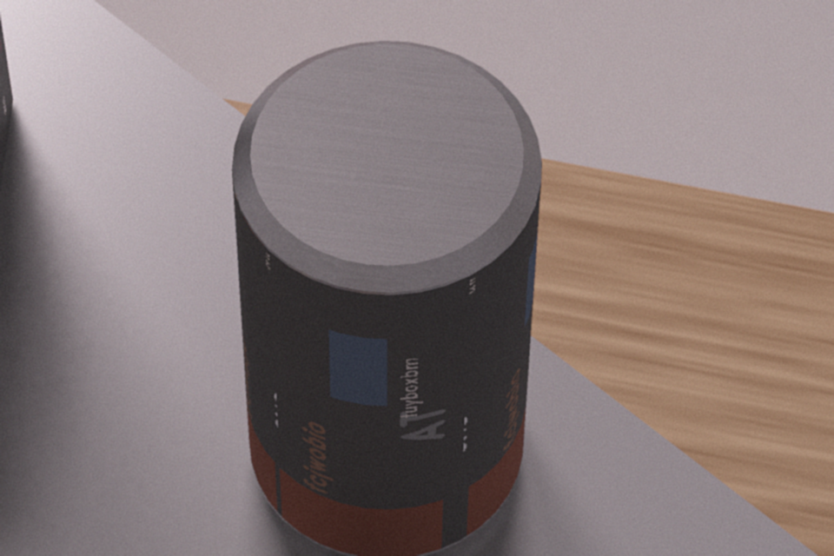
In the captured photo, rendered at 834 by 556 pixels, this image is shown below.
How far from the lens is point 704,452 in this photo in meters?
1.15

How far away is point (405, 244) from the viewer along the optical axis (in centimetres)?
70.7

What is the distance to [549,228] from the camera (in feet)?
3.94

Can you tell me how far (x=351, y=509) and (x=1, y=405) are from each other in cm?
10.0

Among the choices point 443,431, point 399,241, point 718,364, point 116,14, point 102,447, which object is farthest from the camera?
point 116,14

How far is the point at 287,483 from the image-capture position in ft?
2.59

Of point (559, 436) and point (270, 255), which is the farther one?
point (559, 436)

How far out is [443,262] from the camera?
70.6 cm

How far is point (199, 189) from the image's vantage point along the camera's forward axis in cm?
86.4

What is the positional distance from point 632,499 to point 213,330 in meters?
0.11

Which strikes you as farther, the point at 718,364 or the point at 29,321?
the point at 718,364

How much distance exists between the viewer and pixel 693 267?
3.912ft

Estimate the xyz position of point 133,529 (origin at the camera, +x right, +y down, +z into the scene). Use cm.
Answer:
(-6.7, 6.0, 80.8)

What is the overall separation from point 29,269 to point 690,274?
392mm

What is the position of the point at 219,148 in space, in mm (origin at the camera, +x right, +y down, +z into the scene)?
(-51, -33, 871)

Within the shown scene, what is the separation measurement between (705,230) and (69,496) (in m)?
0.43

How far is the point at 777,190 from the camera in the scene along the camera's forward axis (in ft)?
7.48
